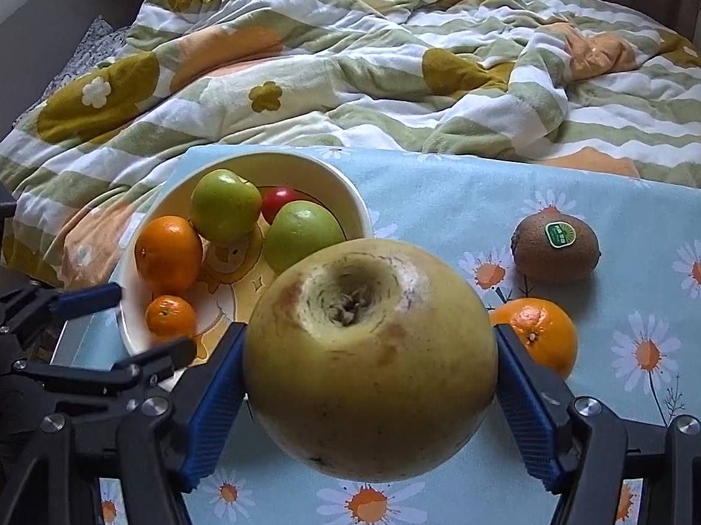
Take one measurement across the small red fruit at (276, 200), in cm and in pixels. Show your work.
Real size ≈ 2.9 cm
Endpoints: (261, 211), (293, 189)
Size in the image = √((293 - 261)² + (211 - 189)²) = 39 px
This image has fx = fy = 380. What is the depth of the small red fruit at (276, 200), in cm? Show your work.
Depth = focal length × real size / size in the image = 380 × 2.9 / 39 = 28.3 cm
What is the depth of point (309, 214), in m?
0.236
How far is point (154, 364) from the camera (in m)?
0.159
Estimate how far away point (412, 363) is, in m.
0.076
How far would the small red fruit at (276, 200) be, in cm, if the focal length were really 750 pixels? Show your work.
Depth = focal length × real size / size in the image = 750 × 2.9 / 39 = 55.8 cm
